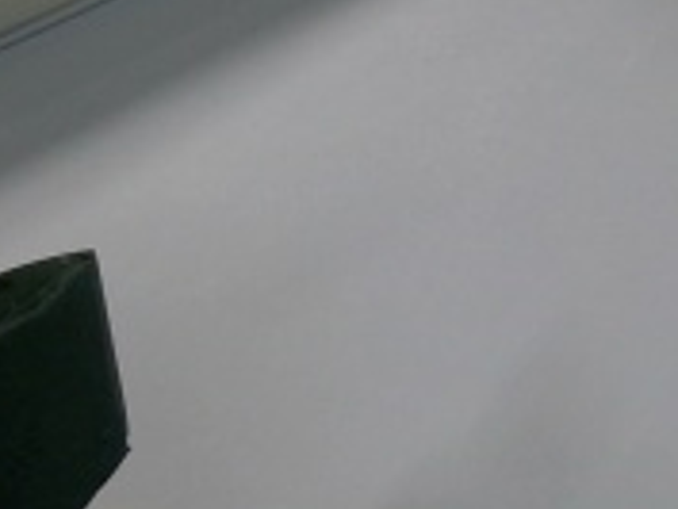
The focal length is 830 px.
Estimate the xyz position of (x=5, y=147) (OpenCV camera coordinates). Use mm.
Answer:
(-81, -26, 219)

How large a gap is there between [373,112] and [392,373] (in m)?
0.084

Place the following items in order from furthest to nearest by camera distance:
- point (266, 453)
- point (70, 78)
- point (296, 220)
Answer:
point (70, 78) → point (296, 220) → point (266, 453)

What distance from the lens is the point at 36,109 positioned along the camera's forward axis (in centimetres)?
22.9

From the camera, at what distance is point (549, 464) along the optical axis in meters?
0.160

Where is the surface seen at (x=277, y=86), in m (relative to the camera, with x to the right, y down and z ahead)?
(-0.016, -0.046, 0.236)

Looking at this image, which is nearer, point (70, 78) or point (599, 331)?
point (599, 331)

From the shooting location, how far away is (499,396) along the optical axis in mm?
171

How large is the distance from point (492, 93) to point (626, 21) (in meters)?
0.062

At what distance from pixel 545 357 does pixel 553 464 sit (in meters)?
0.026

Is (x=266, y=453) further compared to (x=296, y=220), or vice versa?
(x=296, y=220)

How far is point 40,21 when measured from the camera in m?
0.246

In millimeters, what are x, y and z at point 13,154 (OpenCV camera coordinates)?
(-78, -24, 217)

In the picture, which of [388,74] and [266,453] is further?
[388,74]

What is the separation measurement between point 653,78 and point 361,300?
0.123 metres

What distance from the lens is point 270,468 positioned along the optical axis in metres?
0.161

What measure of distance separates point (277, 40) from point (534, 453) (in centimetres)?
14.6

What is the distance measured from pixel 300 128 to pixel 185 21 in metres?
0.057

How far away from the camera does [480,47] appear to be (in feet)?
0.823

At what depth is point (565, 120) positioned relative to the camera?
229mm

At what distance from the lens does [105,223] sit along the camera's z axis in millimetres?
203

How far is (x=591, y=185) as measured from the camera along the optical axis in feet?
0.698

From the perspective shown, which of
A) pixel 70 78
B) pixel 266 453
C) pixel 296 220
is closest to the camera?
pixel 266 453
